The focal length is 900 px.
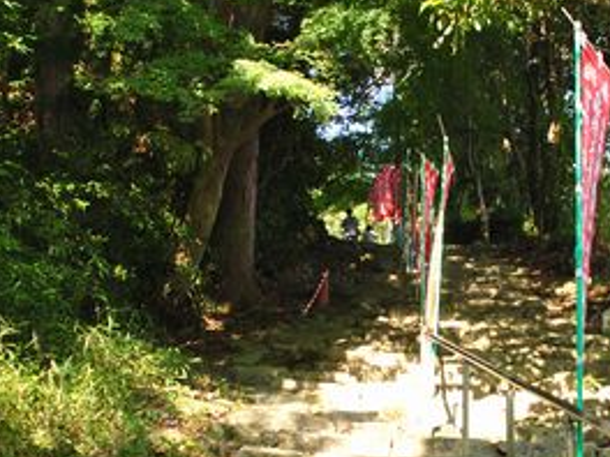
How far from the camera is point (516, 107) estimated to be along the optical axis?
52.0ft

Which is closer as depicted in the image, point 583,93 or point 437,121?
point 583,93

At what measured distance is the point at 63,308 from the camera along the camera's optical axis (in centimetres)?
687

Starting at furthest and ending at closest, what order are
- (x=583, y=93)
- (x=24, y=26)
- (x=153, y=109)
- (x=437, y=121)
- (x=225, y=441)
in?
(x=437, y=121), (x=153, y=109), (x=24, y=26), (x=225, y=441), (x=583, y=93)

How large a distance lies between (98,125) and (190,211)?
1.36m

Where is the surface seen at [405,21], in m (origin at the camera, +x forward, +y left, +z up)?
(9.02, -1.00, 2.01)

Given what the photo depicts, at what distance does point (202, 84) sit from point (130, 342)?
2312mm

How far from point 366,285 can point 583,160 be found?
851cm

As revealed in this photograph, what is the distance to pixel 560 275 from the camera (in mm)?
13219

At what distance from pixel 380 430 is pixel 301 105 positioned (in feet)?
10.4

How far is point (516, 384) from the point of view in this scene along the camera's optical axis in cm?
426

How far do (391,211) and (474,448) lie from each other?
6.57 meters

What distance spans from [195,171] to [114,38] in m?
2.66

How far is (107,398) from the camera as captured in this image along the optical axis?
595 cm

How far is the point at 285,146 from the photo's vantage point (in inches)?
536

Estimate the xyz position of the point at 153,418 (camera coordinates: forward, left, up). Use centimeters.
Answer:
(629, 106, -134)

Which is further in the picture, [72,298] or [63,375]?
[72,298]

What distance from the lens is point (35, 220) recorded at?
7.50 m

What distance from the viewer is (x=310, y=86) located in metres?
7.53

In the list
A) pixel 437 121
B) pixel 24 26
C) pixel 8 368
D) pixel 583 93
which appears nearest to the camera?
pixel 583 93

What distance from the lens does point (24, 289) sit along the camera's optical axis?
637cm

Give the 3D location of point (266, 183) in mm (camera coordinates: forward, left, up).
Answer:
(13376, 539, 641)
